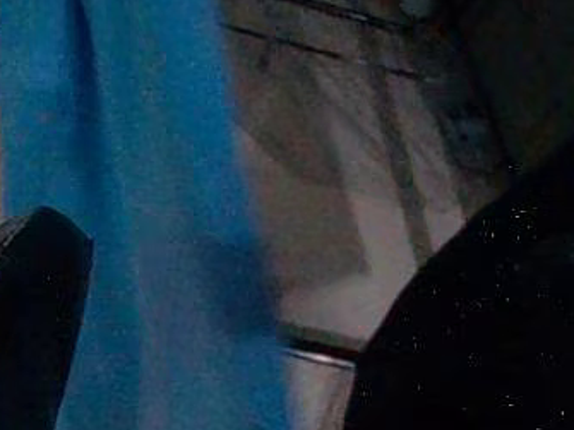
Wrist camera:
Question: Taking pixel (x=47, y=396) as the closer one, how much farther is pixel (x=353, y=62)? A rough figure will do. Tell me briefly.
Answer: Relative to the camera, pixel (x=353, y=62) is deeper than pixel (x=47, y=396) by 47 inches.

Question: Pixel (x=393, y=179): how much farther than pixel (x=346, y=319)? A rough figure will do. Tell me briefly.
Answer: The depth gap between pixel (x=346, y=319) and the farther pixel (x=393, y=179) is 8 inches.

Question: Compare the depth of pixel (x=324, y=334) and pixel (x=568, y=331); which is closer to the camera? Tell me briefly.
Answer: Depth-wise, of pixel (x=324, y=334) and pixel (x=568, y=331), the nearer is pixel (x=568, y=331).

Question: What's the length of the vector from pixel (x=47, y=396) to pixel (x=324, y=334)? A rough figure will do. Tell me briefly.
Answer: Straight-line distance, pixel (x=47, y=396) to pixel (x=324, y=334): 33 inches.

